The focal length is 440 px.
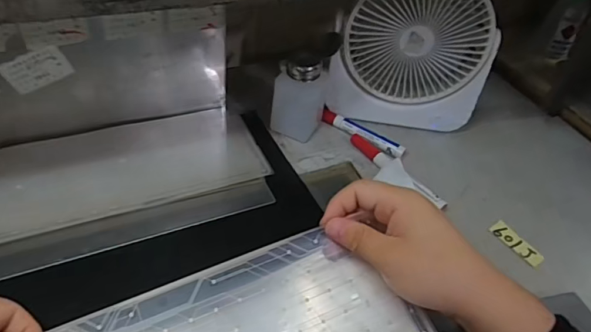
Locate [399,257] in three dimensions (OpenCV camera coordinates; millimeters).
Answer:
(74, 65, 314)

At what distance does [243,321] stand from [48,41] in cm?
32.8

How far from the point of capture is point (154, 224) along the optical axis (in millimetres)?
426

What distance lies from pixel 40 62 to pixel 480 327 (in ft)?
1.497

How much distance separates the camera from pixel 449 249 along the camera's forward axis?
1.020ft

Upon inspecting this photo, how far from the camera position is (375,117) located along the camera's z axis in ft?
1.925

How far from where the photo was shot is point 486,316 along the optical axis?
29.3 centimetres

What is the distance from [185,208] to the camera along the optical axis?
1.441 ft

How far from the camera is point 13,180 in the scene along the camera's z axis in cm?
44.8

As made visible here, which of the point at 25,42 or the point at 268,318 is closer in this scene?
the point at 268,318

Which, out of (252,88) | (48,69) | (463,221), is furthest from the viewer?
(252,88)

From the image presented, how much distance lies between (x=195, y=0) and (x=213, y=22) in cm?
18.2

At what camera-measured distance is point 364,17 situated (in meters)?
0.501

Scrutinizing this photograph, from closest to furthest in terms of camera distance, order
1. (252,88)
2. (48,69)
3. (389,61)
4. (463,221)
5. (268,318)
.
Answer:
(268,318) → (48,69) → (463,221) → (389,61) → (252,88)

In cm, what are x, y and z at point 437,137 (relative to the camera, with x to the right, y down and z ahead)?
(19.2, -3.9, 59.6)

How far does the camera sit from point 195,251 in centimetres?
46.9

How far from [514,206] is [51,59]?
1.717ft

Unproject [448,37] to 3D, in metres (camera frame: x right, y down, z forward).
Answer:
(0.176, -0.148, 0.504)

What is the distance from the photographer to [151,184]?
0.456 m

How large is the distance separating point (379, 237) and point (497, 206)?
245mm

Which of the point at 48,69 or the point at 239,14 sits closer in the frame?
the point at 48,69

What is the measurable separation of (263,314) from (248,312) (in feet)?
0.037
